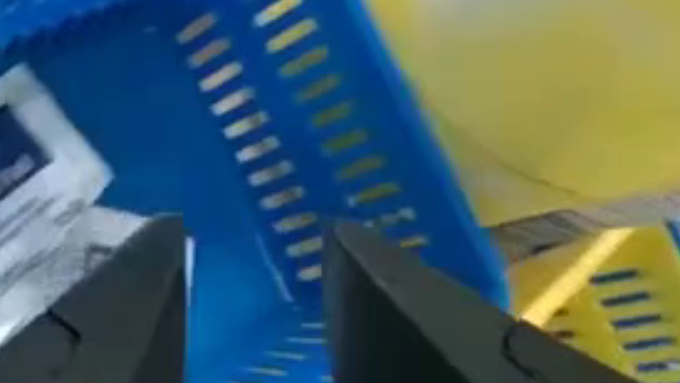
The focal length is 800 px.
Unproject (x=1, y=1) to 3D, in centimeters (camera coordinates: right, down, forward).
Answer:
(-6.4, -3.6, 14.2)

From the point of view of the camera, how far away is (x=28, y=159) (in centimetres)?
17.0

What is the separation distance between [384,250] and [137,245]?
0.094 feet

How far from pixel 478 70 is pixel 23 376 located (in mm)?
132

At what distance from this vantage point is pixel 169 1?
19.9 cm

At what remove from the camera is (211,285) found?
20.1 cm

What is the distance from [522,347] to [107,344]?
3.6cm

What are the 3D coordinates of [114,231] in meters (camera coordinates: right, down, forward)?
(-0.053, 0.009, 0.184)

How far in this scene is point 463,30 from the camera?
0.174 metres

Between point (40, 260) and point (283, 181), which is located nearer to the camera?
point (40, 260)

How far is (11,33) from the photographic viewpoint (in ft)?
0.522

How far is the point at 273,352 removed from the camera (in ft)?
0.653

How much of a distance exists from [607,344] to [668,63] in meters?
0.130

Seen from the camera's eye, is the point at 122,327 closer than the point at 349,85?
Yes

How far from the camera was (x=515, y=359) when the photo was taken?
0.072m

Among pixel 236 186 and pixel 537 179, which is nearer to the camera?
pixel 537 179

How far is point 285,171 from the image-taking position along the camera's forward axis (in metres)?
0.211

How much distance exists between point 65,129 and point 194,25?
0.048 meters

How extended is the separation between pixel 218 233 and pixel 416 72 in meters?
0.065

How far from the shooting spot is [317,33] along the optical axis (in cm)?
18.7

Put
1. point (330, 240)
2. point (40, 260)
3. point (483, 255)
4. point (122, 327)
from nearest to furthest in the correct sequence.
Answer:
point (122, 327) → point (330, 240) → point (40, 260) → point (483, 255)

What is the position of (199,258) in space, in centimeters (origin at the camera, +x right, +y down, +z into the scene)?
(-3.6, 1.7, 20.0)

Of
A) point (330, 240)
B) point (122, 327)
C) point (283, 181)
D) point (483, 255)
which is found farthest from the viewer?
point (283, 181)
